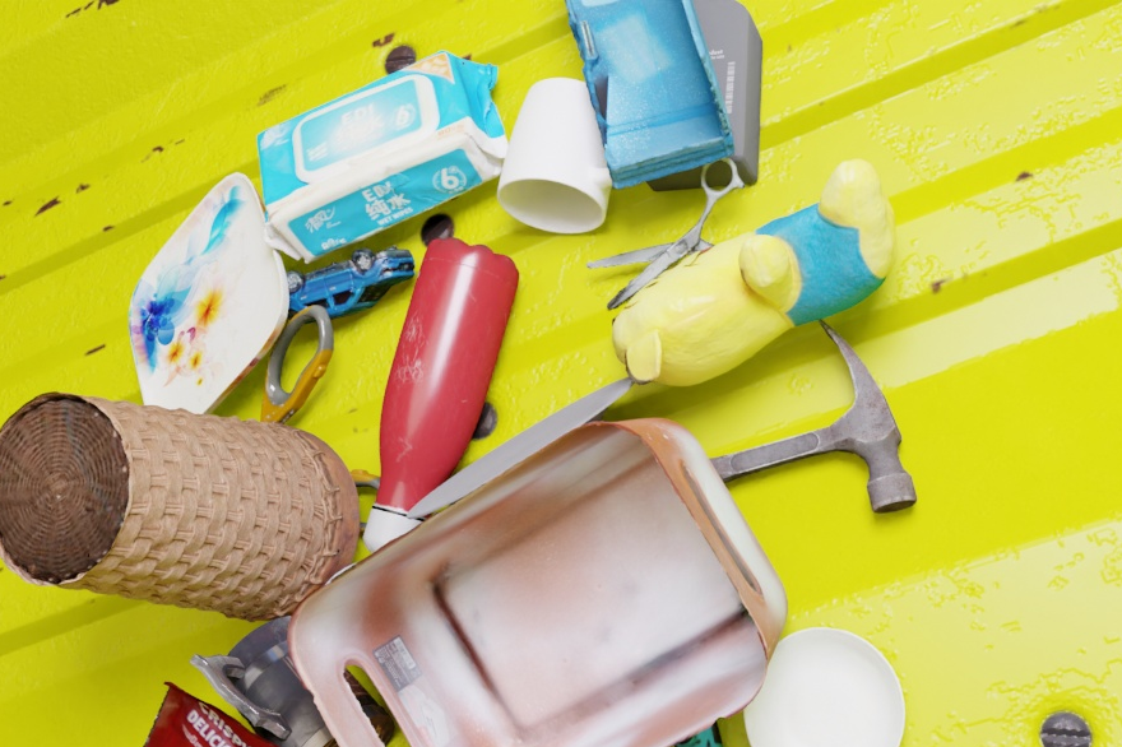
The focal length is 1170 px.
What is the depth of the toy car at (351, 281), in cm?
92.8
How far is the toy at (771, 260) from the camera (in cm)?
76.9
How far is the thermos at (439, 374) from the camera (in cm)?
86.6
